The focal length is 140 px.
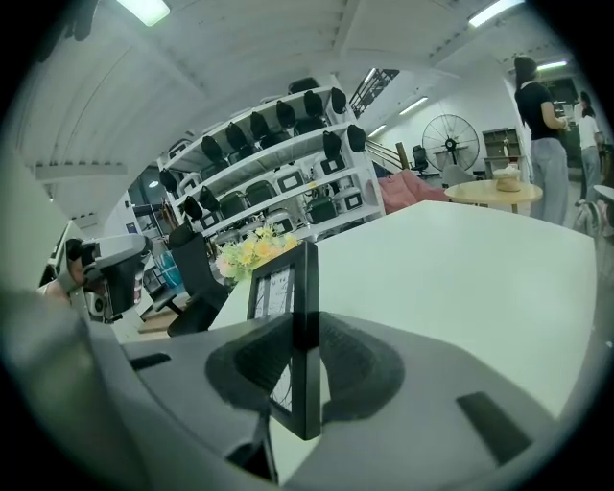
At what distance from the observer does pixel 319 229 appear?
4.520ft

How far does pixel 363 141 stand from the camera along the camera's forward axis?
1.05 m

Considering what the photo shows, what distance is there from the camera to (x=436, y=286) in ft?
0.54

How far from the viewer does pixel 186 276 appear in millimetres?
1103

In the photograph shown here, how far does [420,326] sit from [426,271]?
0.11 meters

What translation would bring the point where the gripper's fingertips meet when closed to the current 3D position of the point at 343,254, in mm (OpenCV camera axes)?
(106, -23, 264)

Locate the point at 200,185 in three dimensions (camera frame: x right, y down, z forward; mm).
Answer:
(-998, -543, 1133)

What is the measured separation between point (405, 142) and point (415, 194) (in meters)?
4.03

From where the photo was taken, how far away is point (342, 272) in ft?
0.98

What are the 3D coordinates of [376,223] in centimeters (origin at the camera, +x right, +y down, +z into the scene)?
(24.9, -6.8, 48.0)

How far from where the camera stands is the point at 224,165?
1.24 metres

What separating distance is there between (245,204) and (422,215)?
4.826 ft

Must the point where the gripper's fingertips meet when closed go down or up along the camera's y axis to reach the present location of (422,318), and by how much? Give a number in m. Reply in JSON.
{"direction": "down", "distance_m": 0.039}

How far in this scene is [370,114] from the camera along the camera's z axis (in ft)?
11.90

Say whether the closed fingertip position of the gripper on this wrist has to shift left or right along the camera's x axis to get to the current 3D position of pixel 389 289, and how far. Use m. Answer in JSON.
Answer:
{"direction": "right", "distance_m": 0.140}

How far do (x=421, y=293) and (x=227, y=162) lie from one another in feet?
5.61

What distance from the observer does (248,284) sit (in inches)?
16.02

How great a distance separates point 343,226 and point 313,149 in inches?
38.37

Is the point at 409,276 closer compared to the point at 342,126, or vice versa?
the point at 409,276

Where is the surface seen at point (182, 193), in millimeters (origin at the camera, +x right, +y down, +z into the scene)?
(-1362, -552, 1268)

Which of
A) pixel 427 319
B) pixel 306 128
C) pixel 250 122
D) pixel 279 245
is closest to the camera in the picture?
pixel 427 319

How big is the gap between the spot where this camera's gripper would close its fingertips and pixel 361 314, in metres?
0.13

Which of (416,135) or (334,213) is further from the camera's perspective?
(416,135)

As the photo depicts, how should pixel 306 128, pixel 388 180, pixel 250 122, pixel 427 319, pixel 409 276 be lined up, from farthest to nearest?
1. pixel 388 180
2. pixel 306 128
3. pixel 250 122
4. pixel 409 276
5. pixel 427 319

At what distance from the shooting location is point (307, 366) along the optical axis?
9.2cm

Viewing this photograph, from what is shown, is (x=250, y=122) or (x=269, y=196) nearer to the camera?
(x=250, y=122)

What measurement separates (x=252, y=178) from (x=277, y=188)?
0.60 m
